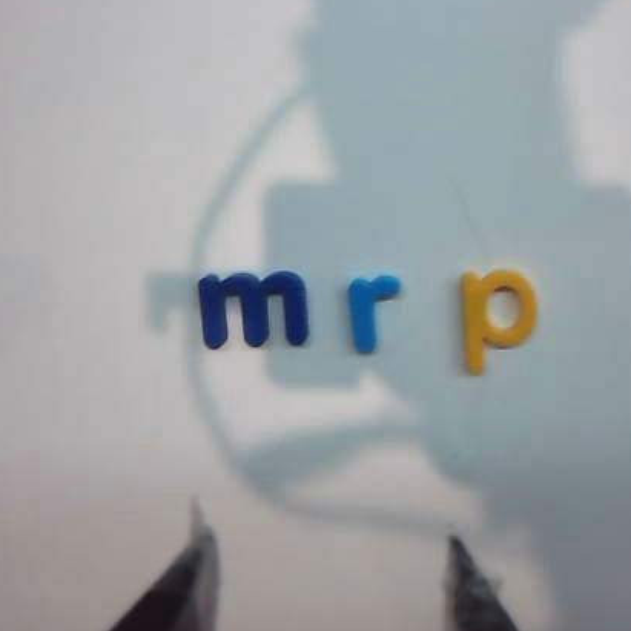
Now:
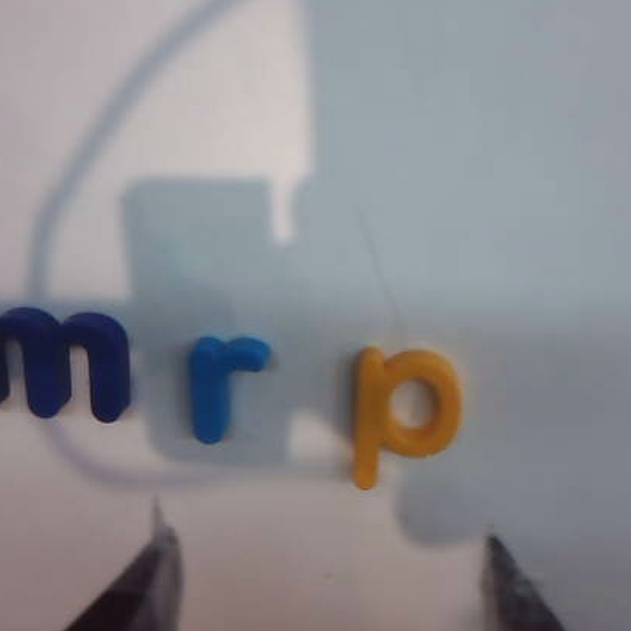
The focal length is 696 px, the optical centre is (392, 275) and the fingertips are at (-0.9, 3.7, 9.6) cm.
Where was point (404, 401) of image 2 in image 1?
[496, 305]
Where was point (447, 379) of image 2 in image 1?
[525, 284]
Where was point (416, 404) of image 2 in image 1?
[505, 307]
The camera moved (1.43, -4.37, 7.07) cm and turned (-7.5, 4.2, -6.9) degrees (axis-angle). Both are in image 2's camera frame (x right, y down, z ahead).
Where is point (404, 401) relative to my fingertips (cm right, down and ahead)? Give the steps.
Match in image 1: (496, 305)
Lens distortion: small
With the camera's turn undone = (496, 305) rotated by (7.5, -4.2, 6.9) degrees = (446, 223)
Parallax in y = 223 - 401 = -178 px
Pixels from centre = 223 - 275 = -52 px
Depth = (focal length × move down - pixels from centre × move ahead) / parallax = (696 × (-4.37) - (-52) × 7.07) / (-178) = (-3041.52 - (-367.64)) / (-178) = -2673.88 / (-178) = 15.0 cm
Right of the camera = (x - centre x) × depth / focal length = (404 - 392) × 15.0 / 696 = 0.3 cm
Down from the camera = (y - centre y) × depth / focal length = (401 - 275) × 15.0 / 696 = 2.7 cm
From the fingertips = (right, down, depth) - fingertips = (0.3, 2.7, 15.0) - (-0.9, 3.7, 9.6) = (1.2, -1.0, 5.4) cm
Is that point where the fingertips would close? no
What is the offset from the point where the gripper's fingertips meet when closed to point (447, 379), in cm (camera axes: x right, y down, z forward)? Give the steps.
Match in image 1: (525, 284)
Lens distortion: small
With the camera's turn undone = (525, 284) rotated by (7.5, -4.2, 6.9) degrees = (477, 206)
Parallax in y = 206 - 379 = -173 px
Pixels from centre = 206 - 275 = -69 px
Depth = (focal length × move down - pixels from centre × move ahead) / parallax = (696 × (-4.37) - (-69) × 7.07) / (-173) = (-3041.52 - (-487.83)) / (-173) = -2553.69 / (-173) = 14.8 cm
Right of the camera = (x - centre x) × depth / focal length = (447 - 392) × 14.8 / 696 = 1.2 cm
Down from the camera = (y - centre y) × depth / focal length = (379 - 275) × 14.8 / 696 = 2.2 cm
From the fingertips = (right, down, depth) - fingertips = (1.2, 2.2, 14.8) - (-0.9, 3.7, 9.6) = (2.1, -1.5, 5.2) cm
Is that point where the fingertips would close? no
